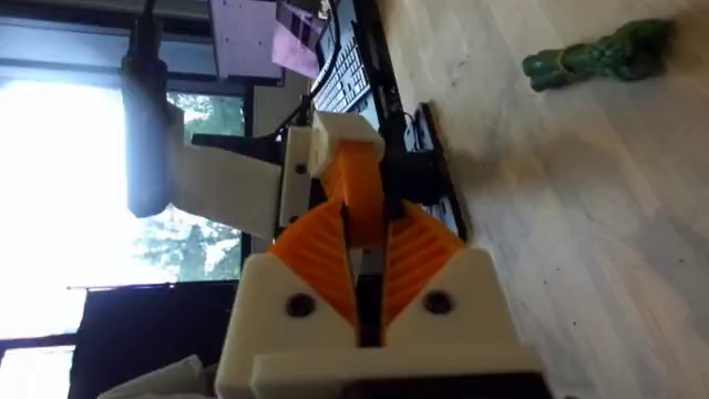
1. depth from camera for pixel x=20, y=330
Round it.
235 centimeters
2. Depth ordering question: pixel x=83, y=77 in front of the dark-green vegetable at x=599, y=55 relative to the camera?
no
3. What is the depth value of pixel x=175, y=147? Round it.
32 centimeters
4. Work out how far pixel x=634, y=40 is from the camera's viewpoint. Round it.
23 centimeters
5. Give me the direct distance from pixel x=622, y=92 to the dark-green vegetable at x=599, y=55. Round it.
4 centimeters
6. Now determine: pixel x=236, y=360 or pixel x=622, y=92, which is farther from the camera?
pixel x=622, y=92
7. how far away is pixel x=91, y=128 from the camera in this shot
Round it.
261 centimeters
